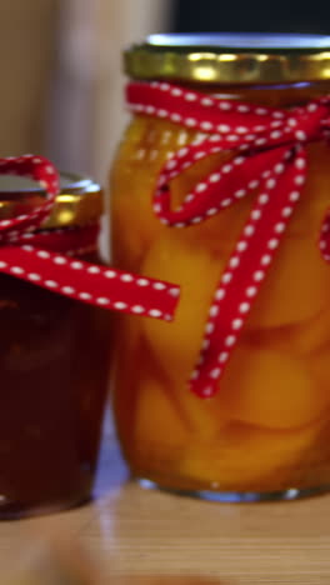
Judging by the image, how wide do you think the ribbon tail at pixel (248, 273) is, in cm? 1.1 cm.
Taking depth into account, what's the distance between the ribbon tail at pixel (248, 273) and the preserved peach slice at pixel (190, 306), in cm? 2.2 cm.
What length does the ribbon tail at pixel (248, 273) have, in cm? 7.3 cm.
